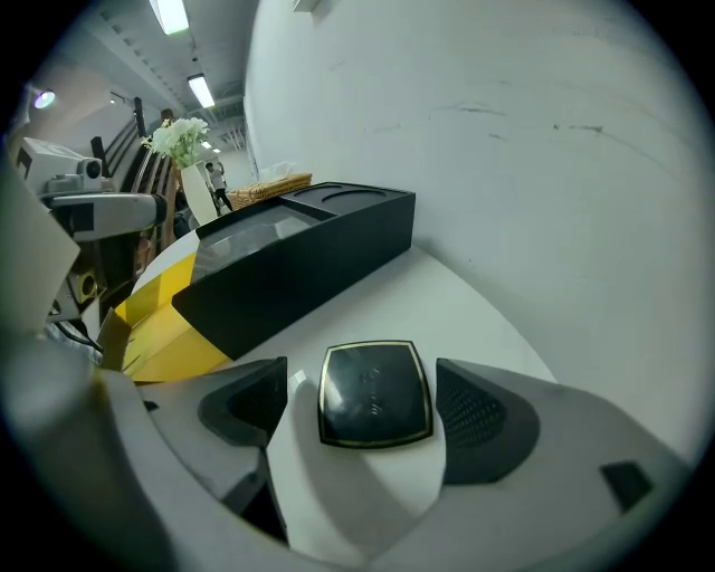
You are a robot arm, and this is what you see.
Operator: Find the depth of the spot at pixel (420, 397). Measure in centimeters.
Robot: 9.1cm.
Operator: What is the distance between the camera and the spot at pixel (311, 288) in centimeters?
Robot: 14.9cm.
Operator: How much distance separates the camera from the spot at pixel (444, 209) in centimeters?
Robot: 18.3cm.
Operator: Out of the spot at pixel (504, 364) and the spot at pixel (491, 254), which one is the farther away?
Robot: The spot at pixel (491, 254).
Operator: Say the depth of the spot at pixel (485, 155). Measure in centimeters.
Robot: 11.5cm.
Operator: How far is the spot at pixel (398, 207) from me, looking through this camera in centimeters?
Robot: 17.7cm.
